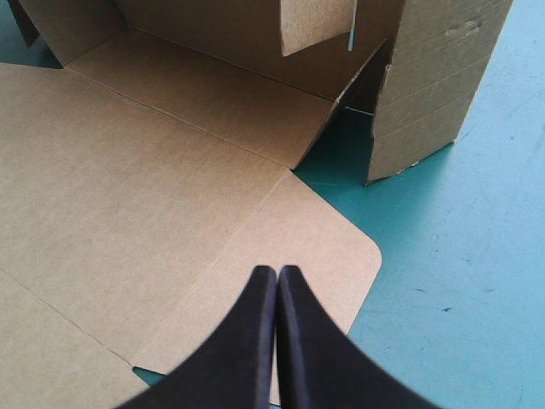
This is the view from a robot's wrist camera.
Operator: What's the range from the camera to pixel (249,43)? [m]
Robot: 0.404 metres from the camera.
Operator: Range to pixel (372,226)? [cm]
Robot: Roughly 30.9 centimetres from the viewpoint.
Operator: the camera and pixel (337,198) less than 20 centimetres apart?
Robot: No
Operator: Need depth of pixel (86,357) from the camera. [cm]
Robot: Depth: 24.9 centimetres.
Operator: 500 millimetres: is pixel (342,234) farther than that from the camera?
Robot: No
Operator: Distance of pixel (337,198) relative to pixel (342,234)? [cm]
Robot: 3.3 centimetres or so.
